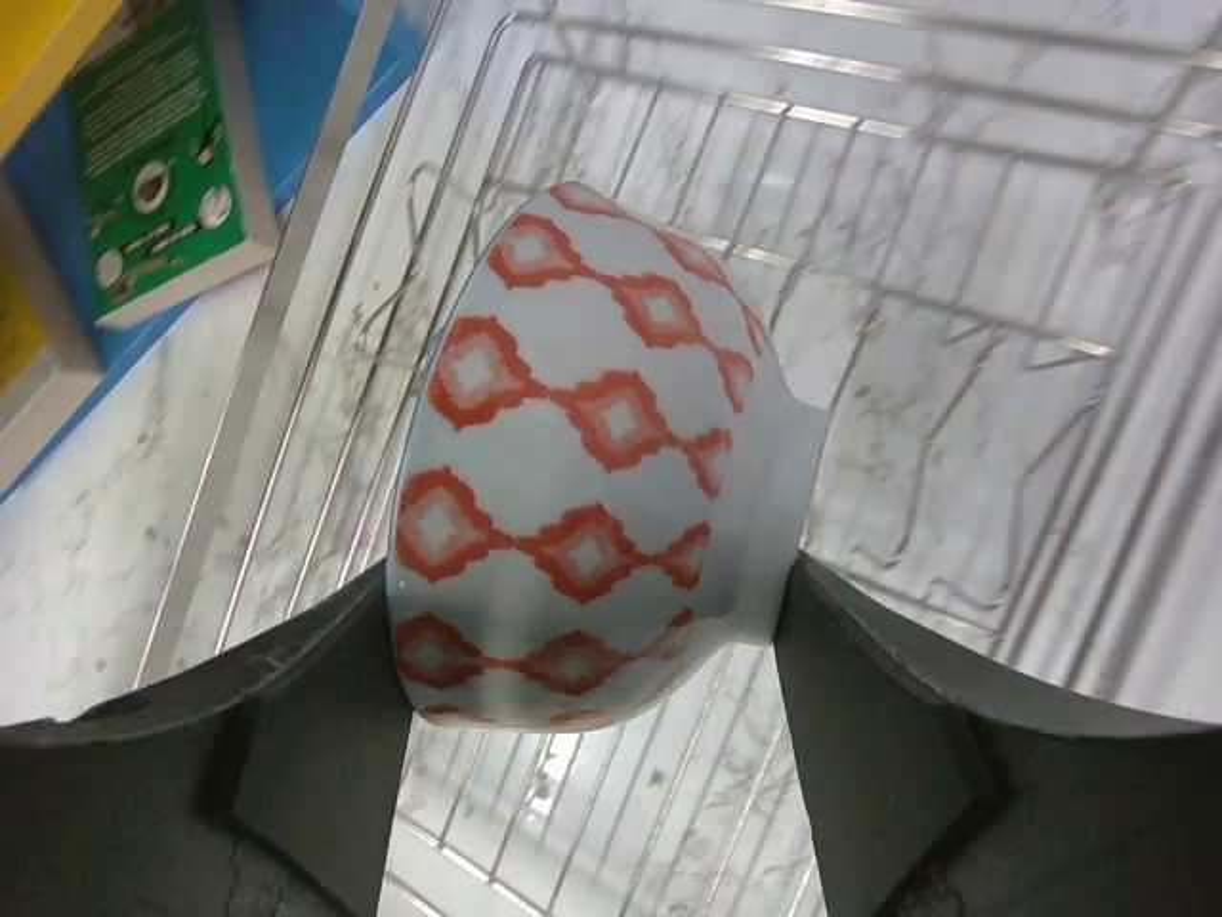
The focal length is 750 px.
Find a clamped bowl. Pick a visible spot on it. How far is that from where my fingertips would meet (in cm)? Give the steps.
Where the fingertips would meet: at (598, 564), depth ≈ 14.9 cm
Clamped bowl: at (575, 461), depth ≈ 10.7 cm
Ahead = object depth − fingertip depth = 10.7 − 14.9 = -4.2 cm
Right of the fingertips ≈ -0.3 cm
Down from the fingertips ≈ -2.1 cm
Distance = √(ahead² + right² + down²) = √((-4.2)² + (-0.3)² + (-2.1)²) = 4.7 cm
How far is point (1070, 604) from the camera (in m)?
0.282
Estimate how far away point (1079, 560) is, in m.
0.281
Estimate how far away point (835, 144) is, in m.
0.325
